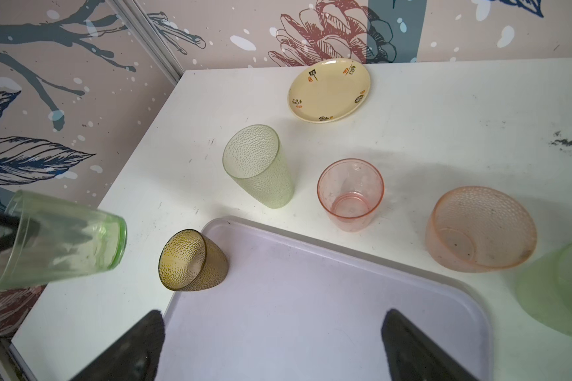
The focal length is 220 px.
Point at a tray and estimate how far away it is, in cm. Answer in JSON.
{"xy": [280, 330], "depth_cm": 28.6}
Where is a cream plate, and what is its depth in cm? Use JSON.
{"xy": [328, 91], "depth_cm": 43.1}
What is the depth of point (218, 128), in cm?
49.7
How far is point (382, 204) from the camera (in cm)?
31.3
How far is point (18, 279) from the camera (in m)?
0.17
